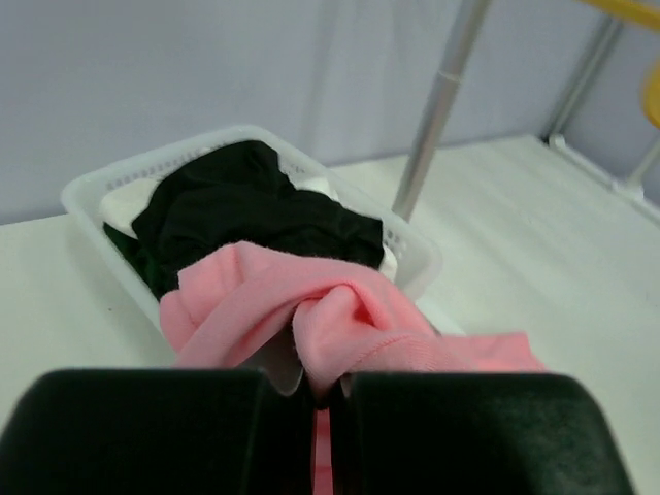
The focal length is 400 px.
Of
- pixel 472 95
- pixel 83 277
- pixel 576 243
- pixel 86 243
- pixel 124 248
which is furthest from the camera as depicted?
pixel 472 95

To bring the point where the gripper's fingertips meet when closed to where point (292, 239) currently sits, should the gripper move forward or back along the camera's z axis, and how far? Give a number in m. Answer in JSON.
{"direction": "forward", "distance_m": 0.164}

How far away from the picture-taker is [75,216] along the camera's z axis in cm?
39.6

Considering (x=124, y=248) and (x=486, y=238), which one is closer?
(x=124, y=248)

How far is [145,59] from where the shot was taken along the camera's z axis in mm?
463

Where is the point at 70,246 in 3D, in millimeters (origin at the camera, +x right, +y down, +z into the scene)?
(-327, -5, 499)

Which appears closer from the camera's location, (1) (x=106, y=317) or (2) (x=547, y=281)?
(1) (x=106, y=317)

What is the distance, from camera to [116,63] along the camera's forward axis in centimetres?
45.2

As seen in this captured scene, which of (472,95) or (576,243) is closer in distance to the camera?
(576,243)

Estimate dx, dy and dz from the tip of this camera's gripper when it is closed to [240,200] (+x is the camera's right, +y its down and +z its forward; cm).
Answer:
(-7.1, -6.0, 17.5)

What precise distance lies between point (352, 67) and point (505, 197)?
0.327m

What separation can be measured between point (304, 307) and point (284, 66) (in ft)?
1.683

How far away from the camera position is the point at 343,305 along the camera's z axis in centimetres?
10.5

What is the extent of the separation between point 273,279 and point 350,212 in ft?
0.870

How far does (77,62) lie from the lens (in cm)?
43.6

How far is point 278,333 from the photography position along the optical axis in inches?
3.93

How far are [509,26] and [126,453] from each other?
812mm

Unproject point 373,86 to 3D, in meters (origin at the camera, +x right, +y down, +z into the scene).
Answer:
(0.066, -0.260, 0.630)

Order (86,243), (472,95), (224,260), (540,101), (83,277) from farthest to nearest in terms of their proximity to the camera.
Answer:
(540,101)
(472,95)
(86,243)
(83,277)
(224,260)

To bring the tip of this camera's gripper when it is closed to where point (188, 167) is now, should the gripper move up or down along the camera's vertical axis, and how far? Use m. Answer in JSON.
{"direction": "up", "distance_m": 0.092}

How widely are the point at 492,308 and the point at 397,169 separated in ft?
0.986

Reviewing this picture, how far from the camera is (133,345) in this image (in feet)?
1.358

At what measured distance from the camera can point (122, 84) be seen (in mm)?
469

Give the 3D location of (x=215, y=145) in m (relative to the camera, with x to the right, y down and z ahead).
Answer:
(-0.156, -0.141, 0.536)

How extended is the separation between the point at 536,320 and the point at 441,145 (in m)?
0.397

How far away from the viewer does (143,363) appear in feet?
1.317

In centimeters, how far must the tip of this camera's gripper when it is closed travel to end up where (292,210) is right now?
19.4
